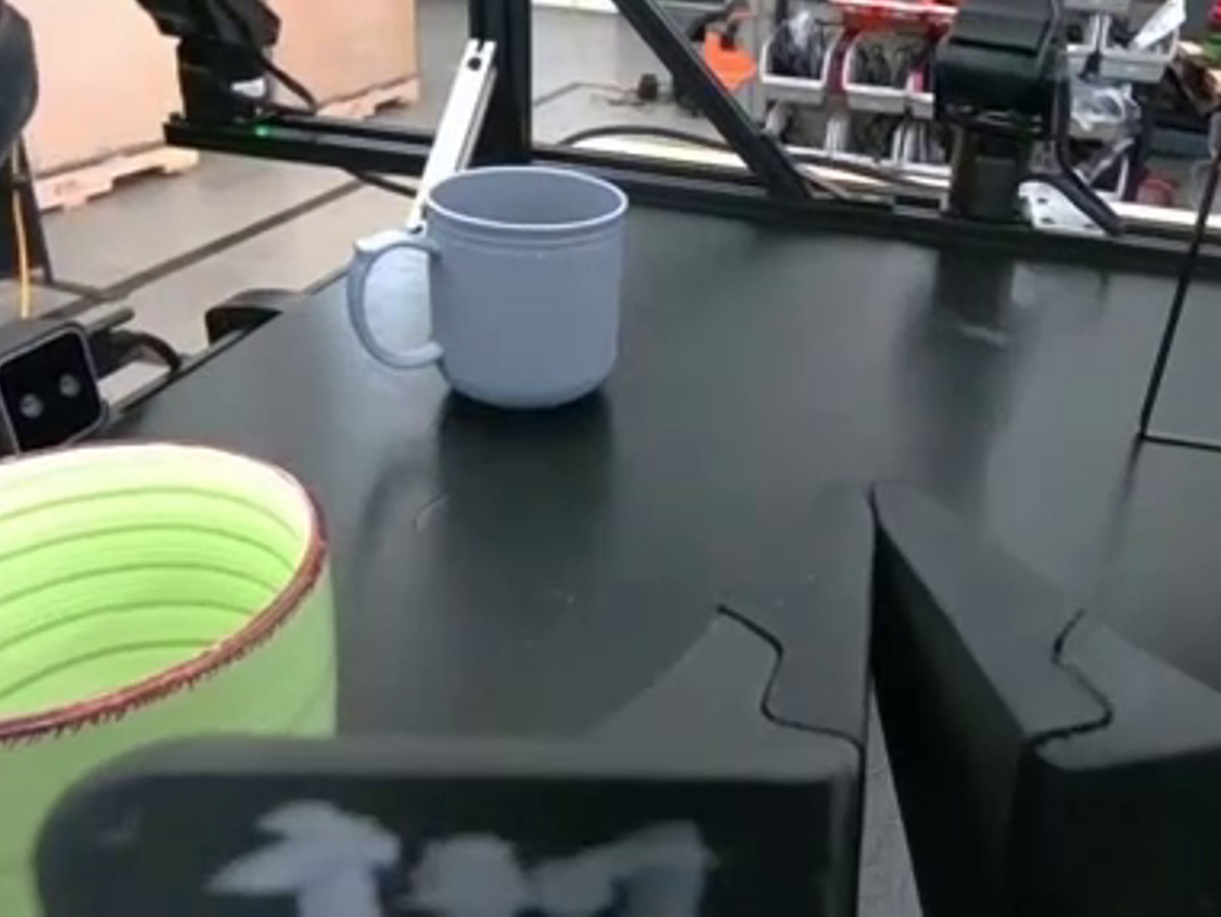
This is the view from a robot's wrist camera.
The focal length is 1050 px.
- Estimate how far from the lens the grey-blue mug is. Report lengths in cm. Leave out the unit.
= 42.9
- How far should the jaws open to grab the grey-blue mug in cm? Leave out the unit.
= 11.6
